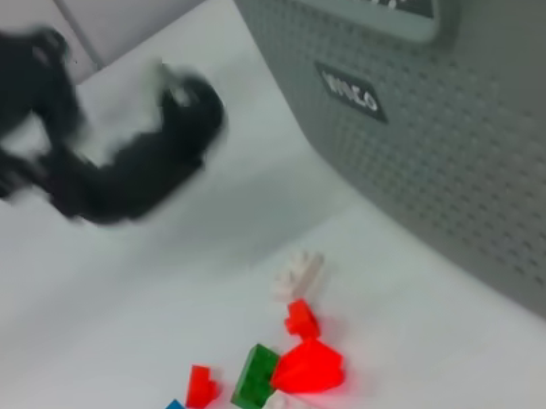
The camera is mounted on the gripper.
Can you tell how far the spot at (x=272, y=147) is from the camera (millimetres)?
~563 mm

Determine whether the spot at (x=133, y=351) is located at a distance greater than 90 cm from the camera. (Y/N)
N

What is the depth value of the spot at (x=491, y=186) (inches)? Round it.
~12 in

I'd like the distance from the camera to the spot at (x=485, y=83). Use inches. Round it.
~11 in

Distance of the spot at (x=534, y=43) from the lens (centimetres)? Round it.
~23 cm

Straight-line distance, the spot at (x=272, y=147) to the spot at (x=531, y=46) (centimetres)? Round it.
~34 cm

